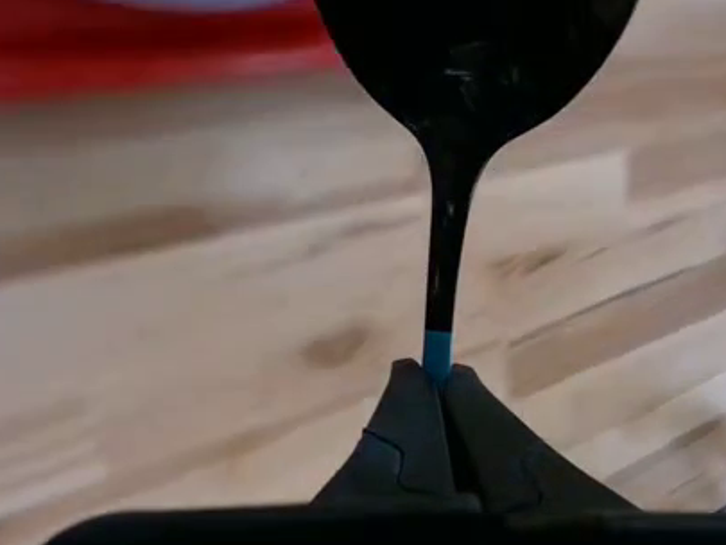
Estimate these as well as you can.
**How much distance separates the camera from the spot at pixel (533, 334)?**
The spot at pixel (533, 334) sits about 33.3 cm away.

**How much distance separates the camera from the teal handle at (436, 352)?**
The teal handle at (436, 352) sits about 10.1 cm away.

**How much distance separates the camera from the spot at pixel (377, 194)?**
The spot at pixel (377, 194) sits about 27.4 cm away.

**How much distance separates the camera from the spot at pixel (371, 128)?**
The spot at pixel (371, 128) sits about 26.6 cm away.

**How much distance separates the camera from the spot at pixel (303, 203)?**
The spot at pixel (303, 203) sits about 26.0 cm away.

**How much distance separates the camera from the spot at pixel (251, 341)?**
The spot at pixel (251, 341) sits about 26.1 cm away.

